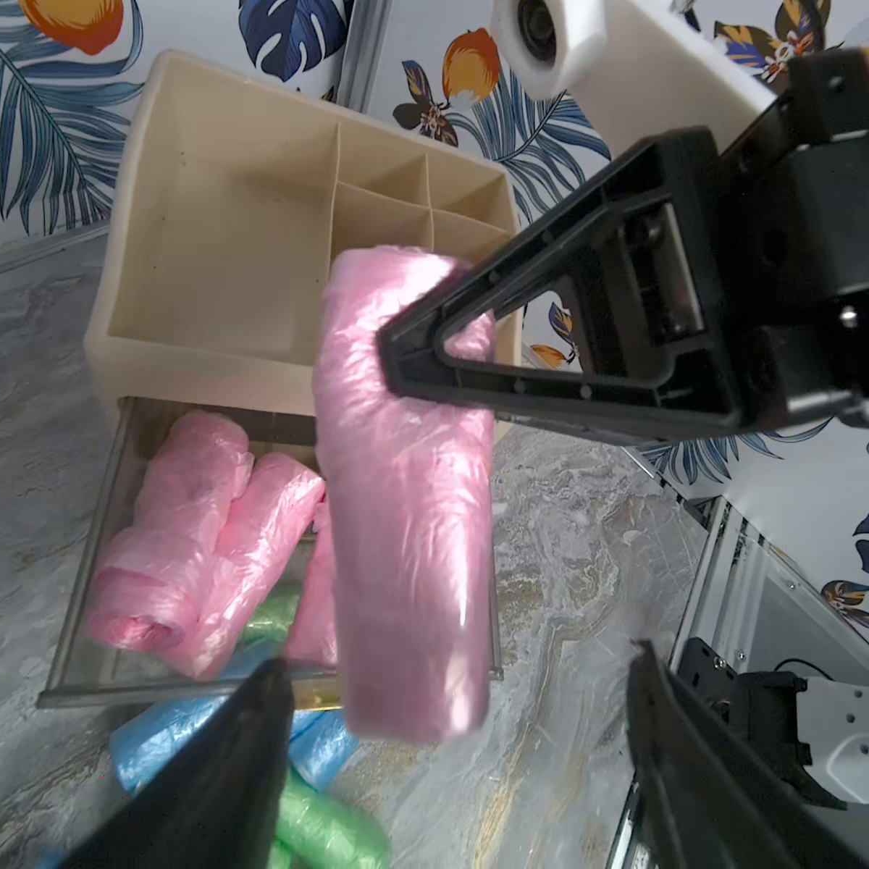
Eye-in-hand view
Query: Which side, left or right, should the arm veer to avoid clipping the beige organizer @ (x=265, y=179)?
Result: right
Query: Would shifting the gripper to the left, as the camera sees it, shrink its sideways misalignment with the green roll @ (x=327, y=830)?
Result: yes
